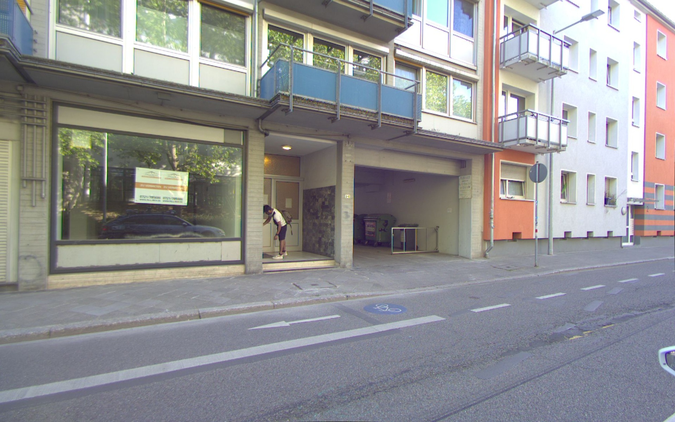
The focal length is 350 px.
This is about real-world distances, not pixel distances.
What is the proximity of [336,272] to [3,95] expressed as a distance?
7132mm

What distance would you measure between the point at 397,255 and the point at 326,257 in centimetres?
287

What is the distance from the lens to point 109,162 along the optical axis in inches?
566

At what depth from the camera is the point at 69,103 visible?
654 centimetres

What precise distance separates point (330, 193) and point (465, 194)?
5.26 meters

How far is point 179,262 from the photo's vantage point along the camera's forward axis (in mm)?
7525

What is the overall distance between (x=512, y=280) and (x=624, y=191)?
1431 centimetres

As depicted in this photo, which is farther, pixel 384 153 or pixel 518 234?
pixel 518 234

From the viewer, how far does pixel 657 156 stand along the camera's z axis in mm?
19856

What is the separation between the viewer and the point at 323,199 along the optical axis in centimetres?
1020

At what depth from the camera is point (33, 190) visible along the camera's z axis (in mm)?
6203

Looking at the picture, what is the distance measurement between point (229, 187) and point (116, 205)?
521 inches

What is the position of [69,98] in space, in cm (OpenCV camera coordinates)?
(-509, -207, 650)

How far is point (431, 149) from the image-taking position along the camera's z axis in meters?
11.1

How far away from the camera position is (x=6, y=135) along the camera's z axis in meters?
6.08

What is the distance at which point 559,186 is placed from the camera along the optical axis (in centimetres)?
1558

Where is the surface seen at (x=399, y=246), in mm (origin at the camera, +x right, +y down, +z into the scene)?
(2499, 1330, 14634)

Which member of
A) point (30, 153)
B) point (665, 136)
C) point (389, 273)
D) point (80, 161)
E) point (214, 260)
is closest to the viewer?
point (30, 153)

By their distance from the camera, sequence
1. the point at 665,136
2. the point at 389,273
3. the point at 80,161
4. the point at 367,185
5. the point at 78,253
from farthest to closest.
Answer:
the point at 665,136 > the point at 367,185 > the point at 80,161 > the point at 389,273 > the point at 78,253

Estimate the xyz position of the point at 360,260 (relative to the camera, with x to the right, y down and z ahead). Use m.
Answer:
(0.59, 1.34, 10.26)

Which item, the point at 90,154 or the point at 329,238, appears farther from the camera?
the point at 90,154

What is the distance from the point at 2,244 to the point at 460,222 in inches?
476

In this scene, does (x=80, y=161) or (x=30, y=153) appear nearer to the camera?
(x=30, y=153)
